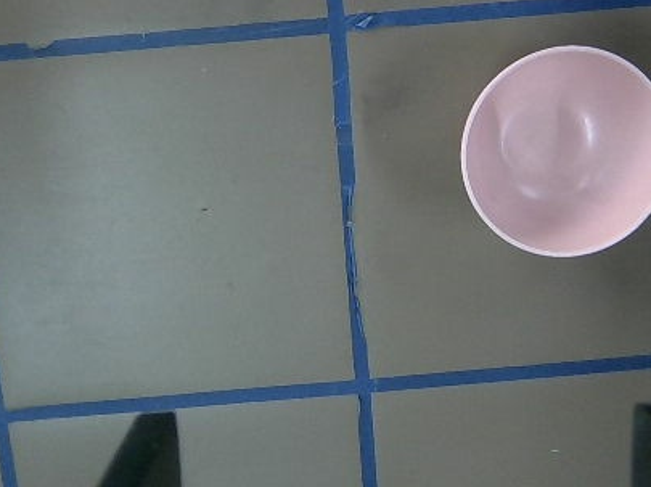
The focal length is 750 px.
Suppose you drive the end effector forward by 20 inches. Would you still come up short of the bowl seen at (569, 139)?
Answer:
No.
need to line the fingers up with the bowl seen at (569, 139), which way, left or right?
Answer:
The answer is right.
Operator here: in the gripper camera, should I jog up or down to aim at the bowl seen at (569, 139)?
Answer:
Shift up.
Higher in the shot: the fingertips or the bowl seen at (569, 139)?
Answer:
The bowl seen at (569, 139) is higher in the shot.
